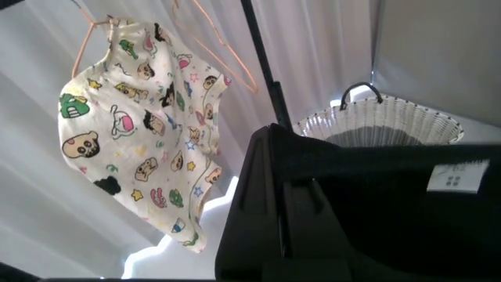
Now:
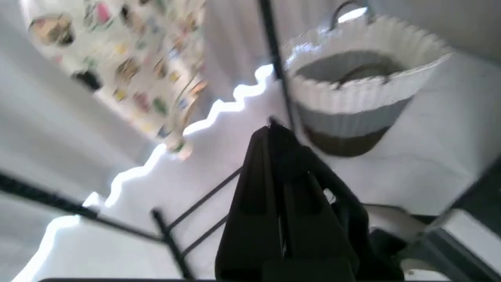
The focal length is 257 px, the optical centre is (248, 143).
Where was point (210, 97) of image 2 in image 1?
[227, 174]
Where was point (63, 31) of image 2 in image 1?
[90, 146]
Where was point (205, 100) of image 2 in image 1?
[223, 178]
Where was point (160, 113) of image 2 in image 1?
[176, 206]
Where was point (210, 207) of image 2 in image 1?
out of view
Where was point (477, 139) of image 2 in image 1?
out of view
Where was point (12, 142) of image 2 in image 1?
[33, 224]
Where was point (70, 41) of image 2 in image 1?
[96, 152]
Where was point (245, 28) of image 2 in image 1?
[259, 108]
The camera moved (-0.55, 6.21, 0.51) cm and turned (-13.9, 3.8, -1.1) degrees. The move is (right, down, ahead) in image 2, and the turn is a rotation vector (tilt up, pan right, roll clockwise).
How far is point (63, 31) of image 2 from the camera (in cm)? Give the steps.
Same point in image 1: (90, 146)
Lens distortion: small
Without the rotation = (90, 146) rotated by (13.9, -3.8, 1.1) degrees = (61, 78)
Disparity in y = 78 - 31 = 47 px
Pixels from centre = 78 - 143 = -65 px
Depth = (focal length * move down - pixels from centre * move ahead) / disparity = (257 * 6.21 - (-65) * 0.51) / 47 = (1595.97 - (-33.15)) / 47 = 1629.12 / 47 = 34.7 cm
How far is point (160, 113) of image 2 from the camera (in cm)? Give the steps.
Same point in image 1: (176, 206)
Lens distortion: small
Without the rotation = (176, 206) rotated by (13.9, -3.8, 1.1) degrees = (159, 142)
Disparity in y = 142 - 113 = 29 px
Pixels from centre = 142 - 143 = -1 px
Depth = (focal length * move down - pixels from centre * move ahead) / disparity = (257 * 6.21 - (-1) * 0.51) / 29 = (1595.97 - (-0.51)) / 29 = 1596.48 / 29 = 55.1 cm
